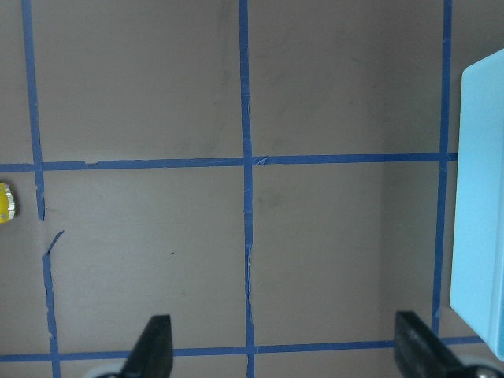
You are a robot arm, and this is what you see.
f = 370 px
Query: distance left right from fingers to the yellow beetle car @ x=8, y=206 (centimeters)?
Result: 29.7 centimeters to the left.
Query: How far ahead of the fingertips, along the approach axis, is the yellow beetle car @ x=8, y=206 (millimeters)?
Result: The yellow beetle car @ x=8, y=206: 263 millimeters.
